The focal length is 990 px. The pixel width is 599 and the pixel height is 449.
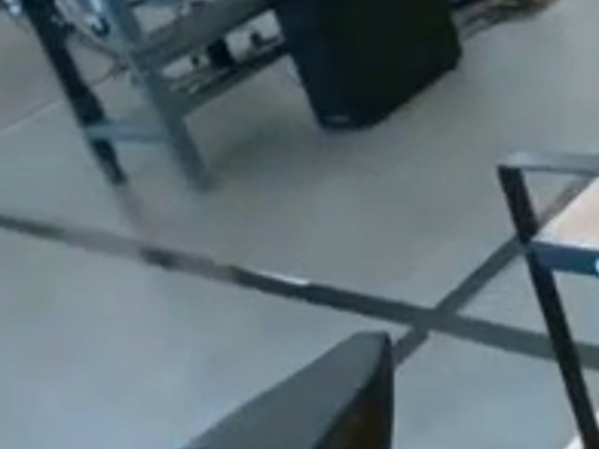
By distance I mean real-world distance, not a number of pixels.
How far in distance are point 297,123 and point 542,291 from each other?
3.289 m

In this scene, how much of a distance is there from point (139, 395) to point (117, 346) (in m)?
0.290

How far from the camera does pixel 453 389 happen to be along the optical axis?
194.6 centimetres

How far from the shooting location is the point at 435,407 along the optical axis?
6.304 ft

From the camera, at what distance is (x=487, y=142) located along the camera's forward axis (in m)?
2.867

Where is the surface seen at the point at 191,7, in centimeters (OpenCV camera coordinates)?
(-34.9, -73.5, 349.1)

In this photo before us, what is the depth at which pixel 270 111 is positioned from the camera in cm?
382.5

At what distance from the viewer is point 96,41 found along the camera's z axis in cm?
369.4

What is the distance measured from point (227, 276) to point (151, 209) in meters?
0.742

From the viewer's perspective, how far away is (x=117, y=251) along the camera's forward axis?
10.332 feet

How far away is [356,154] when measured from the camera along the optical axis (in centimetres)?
317.6

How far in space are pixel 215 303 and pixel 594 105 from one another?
1.201 metres

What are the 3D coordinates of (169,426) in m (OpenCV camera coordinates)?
(-0.259, 0.422, 2.180)

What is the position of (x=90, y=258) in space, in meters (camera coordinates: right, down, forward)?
(-0.611, 0.101, 3.201)

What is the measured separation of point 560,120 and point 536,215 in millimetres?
2530

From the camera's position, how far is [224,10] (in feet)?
11.240

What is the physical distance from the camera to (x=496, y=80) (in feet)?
10.728
